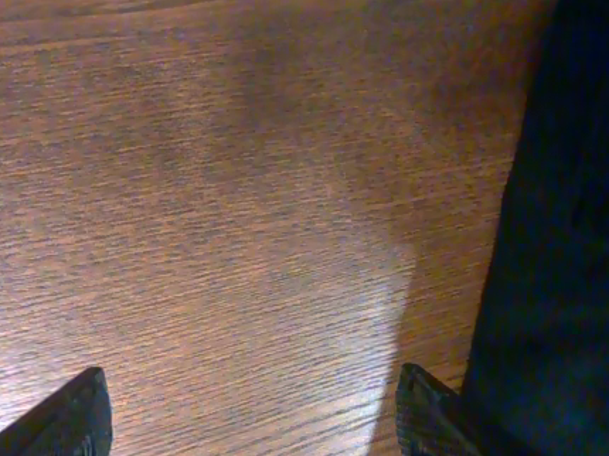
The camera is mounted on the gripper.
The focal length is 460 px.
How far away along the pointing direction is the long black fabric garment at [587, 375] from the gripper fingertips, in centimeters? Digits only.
5.8
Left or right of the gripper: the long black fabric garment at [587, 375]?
right
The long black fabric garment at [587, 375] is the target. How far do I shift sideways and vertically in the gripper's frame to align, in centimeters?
right: 12.5 and down: 5.3
